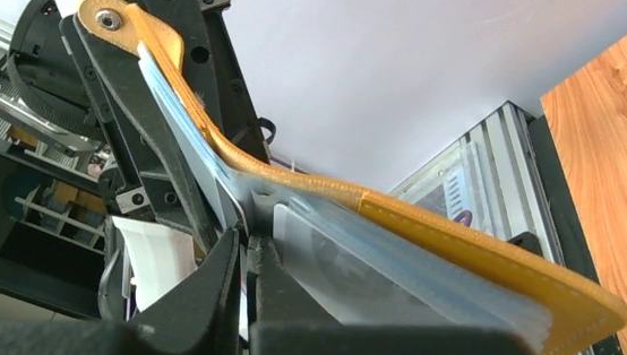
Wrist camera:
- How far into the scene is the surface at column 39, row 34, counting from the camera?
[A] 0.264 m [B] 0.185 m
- [A]
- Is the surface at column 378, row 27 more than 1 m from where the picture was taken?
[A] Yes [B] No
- [B]
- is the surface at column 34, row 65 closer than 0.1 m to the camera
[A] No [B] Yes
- [A]
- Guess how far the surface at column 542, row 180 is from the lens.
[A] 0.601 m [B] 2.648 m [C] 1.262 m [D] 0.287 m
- [A]
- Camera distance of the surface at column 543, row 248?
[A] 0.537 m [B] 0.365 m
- [A]
